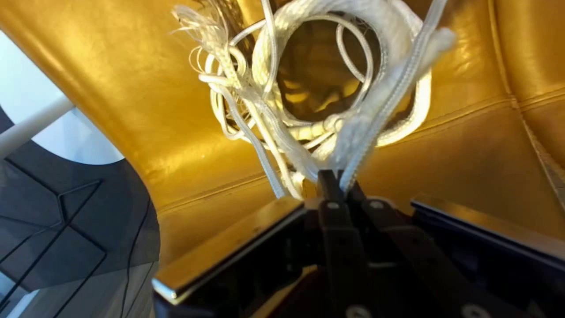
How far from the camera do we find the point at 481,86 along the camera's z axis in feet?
0.973

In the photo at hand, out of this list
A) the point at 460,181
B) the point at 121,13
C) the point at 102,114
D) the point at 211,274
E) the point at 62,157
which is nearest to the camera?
the point at 211,274

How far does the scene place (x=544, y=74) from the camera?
0.957 feet

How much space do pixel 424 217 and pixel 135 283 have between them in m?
1.778

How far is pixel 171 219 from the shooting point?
408 mm

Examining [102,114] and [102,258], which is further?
[102,258]

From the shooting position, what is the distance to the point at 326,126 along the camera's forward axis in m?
0.320

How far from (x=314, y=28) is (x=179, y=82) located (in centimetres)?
15.5

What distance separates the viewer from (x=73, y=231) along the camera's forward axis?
64.80 inches

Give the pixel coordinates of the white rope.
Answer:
[380, 115]

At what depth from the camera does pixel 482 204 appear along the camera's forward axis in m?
0.259

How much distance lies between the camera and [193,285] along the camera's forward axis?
0.084m

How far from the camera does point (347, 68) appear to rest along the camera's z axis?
32.4 cm

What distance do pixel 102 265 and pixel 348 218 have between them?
2.011m

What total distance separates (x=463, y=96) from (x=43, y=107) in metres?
1.322

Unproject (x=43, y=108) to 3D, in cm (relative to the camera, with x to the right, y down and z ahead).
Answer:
(-83.2, -17.5, 112.8)

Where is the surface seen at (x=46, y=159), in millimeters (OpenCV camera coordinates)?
(-1030, 2, 1416)

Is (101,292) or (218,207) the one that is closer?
(218,207)
